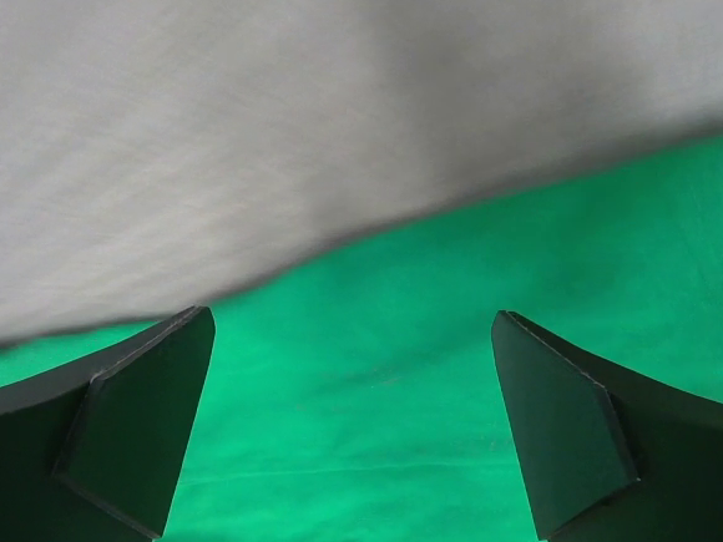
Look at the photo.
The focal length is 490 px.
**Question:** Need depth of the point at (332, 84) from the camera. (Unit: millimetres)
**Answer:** Roughly 179 mm.

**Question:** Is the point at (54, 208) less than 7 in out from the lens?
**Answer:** No.

